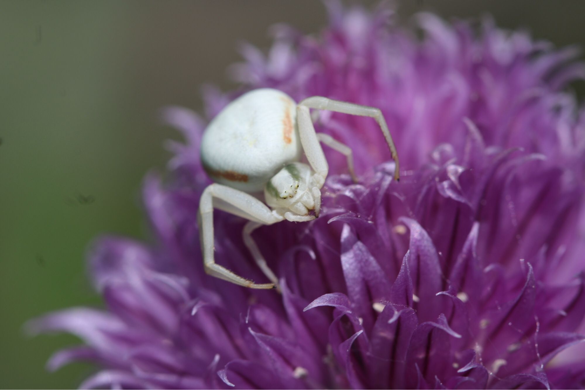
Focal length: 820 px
Where along the depth axis is the white crab spider near x=269, y=167, counting from the camera? 43 mm
